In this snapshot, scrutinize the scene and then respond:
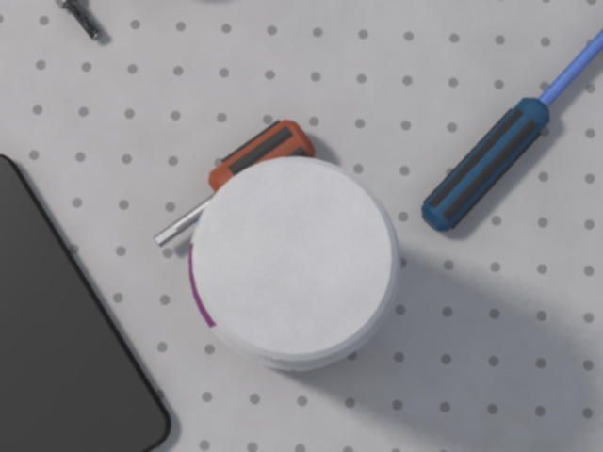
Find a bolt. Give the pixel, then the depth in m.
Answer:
(81, 17), 0.499 m

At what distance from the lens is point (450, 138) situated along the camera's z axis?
1.643ft

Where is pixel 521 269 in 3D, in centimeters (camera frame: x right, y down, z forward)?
(9.6, 1.9, 49.3)

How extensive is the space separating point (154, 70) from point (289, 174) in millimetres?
167

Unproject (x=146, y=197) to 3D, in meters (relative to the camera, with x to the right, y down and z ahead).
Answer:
(-0.068, -0.013, 0.496)

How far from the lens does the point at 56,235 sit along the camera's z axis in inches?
19.16

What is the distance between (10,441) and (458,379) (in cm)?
19.1

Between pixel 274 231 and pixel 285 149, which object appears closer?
pixel 274 231

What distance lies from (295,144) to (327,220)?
125mm

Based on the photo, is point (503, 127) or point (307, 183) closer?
point (307, 183)

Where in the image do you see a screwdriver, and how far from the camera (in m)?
(498, 149), 0.483 m

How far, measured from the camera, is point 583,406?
0.49 m

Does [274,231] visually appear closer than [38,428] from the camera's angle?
Yes

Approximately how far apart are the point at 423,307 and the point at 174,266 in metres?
0.11

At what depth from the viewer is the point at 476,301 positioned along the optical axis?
1.612ft

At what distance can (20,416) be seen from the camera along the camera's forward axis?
47.6 cm

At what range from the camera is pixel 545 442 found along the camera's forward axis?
0.48 m

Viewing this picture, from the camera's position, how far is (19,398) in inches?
18.77

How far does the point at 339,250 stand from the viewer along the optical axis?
0.35 meters
